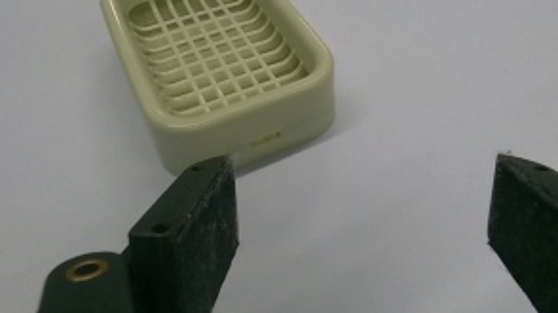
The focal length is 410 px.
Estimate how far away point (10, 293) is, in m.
0.151
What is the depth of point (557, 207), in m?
0.078
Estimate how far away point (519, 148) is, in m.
0.196
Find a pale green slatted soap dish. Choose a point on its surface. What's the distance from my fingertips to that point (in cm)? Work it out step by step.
Where the fingertips would meet: at (356, 186), depth ≈ 11.4 cm
Pale green slatted soap dish: at (226, 59), depth ≈ 20.8 cm
Ahead = object depth - fingertip depth = 20.8 - 11.4 = 9.4 cm
Right of the fingertips ≈ -5.7 cm
Down from the fingertips ≈ -5.8 cm
Total distance = √(ahead² + right² + down²) = √(9.4² + (-5.7)² + (-5.8)²) = 12.4 cm
